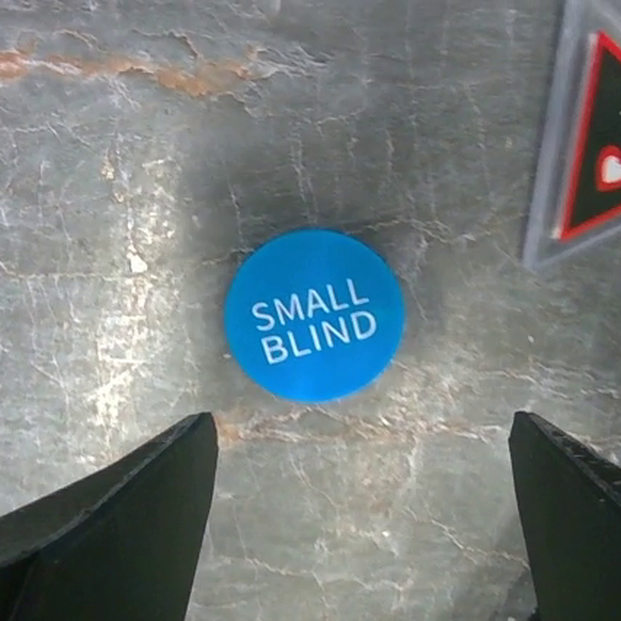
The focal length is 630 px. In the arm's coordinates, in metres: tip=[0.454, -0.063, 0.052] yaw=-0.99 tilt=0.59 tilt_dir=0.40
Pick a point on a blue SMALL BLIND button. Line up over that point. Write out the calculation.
Blue SMALL BLIND button: at (316, 297)
Going straight down, the gripper lands at: (348, 377)
Error right in the picture ~ -0.009 m
Error up in the picture ~ 0.024 m
Picture right, in the arm's axes = (cos(yaw), sin(yaw)) = (cos(-0.99), sin(-0.99)) = (0.549, -0.836)
Picture up, in the arm's axes = (-sin(yaw), cos(yaw)) = (0.836, 0.549)
Move = error right * picture right + error up * picture up = -0.009 * (0.549, -0.836) + 0.024 * (0.836, 0.549) = (0.015, 0.021) m
New position = tip + move = (0.454, -0.063) + (0.015, 0.021) = (0.469, -0.042) m
Distance to move = sqrt(0.015**2 + 0.021**2) = 0.026 m
Lined up before moving (within 0.02 m)? 0.026 >= 0.02, so no
